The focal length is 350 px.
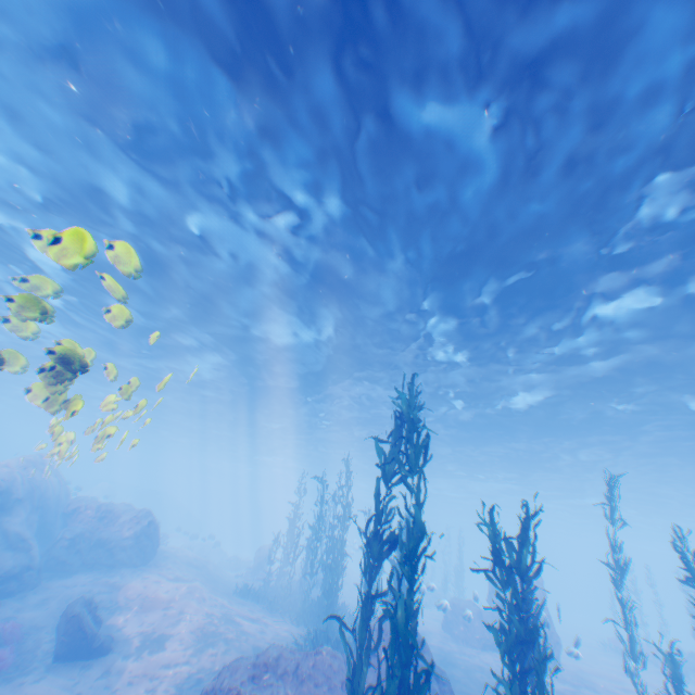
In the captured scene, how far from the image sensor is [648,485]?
31453mm

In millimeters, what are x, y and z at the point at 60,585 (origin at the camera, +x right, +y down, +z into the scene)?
(-12612, 10466, 15258)

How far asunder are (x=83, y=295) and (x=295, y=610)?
19985 millimetres

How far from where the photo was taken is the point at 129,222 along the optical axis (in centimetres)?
1310

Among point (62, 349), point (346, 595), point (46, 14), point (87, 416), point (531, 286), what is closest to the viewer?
point (62, 349)

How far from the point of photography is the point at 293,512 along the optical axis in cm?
2464

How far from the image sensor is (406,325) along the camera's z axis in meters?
16.0

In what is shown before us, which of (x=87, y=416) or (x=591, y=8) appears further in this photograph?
(x=87, y=416)

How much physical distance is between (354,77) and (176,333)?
17105 millimetres

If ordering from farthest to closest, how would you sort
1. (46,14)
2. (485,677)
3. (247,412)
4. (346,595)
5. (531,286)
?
(247,412), (346,595), (485,677), (531,286), (46,14)

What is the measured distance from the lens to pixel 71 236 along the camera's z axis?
3.85 metres

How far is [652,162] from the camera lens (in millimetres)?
8430

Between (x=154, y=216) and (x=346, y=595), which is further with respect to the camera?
(x=346, y=595)

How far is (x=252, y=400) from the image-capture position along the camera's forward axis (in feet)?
94.3

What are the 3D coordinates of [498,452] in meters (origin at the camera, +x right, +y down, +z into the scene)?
(13.11, 9.07, 30.06)

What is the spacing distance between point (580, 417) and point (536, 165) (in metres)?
18.1

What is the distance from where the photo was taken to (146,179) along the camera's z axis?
1130 cm

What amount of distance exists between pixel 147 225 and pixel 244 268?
379cm

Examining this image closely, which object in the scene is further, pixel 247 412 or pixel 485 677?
pixel 247 412

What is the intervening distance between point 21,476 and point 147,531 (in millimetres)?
6857

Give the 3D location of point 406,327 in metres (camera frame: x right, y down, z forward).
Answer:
(2.74, -0.93, 16.11)

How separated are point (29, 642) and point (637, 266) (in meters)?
24.3

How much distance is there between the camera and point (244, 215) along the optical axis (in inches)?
469
